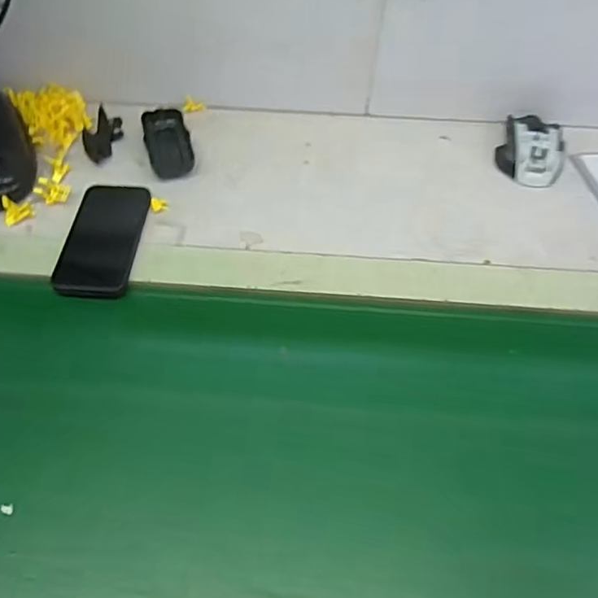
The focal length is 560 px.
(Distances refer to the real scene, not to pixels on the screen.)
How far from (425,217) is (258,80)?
0.885 feet

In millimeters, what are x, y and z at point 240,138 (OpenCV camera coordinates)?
(-72, -198, 676)

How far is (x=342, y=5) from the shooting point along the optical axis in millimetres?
596

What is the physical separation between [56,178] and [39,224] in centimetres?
6.3

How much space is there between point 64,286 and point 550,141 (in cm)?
55.9

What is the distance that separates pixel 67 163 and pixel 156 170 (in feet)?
0.349

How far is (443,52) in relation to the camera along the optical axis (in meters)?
0.633

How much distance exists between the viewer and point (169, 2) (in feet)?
1.902

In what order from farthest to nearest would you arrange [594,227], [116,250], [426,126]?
[426,126] > [594,227] > [116,250]

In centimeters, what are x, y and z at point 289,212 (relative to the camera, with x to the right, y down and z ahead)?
(-1.1, -9.7, 61.6)

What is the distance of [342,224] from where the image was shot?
613 mm

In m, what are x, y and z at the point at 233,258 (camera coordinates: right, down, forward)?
(-0.068, -0.043, 0.577)

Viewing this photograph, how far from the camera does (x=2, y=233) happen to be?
572mm

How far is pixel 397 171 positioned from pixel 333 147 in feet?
0.273

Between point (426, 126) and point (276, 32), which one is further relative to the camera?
point (426, 126)

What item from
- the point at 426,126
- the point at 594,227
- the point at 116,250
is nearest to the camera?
the point at 116,250

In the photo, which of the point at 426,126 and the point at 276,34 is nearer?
the point at 276,34

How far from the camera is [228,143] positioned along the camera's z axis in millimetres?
668

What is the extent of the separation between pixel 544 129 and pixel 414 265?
0.243 metres

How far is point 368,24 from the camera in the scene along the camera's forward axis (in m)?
0.612

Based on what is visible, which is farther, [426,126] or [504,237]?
[426,126]

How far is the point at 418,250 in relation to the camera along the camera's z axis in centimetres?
59.7

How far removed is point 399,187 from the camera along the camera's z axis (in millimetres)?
645
